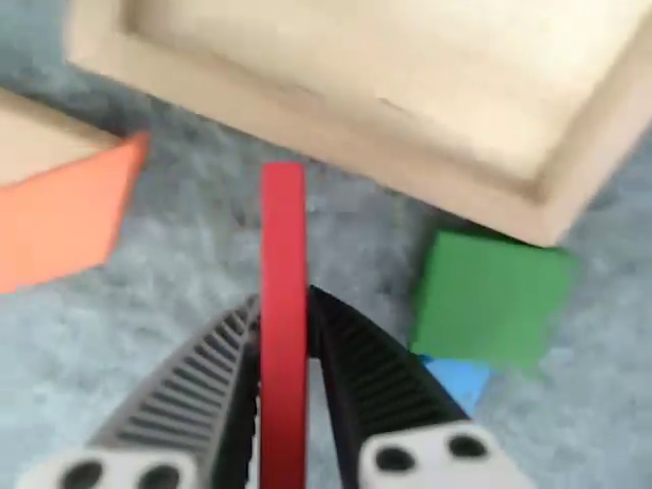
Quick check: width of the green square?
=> The green square is roughly 3.8 centimetres across.
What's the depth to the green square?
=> The z-distance from the camera to the green square is 12.7 centimetres.
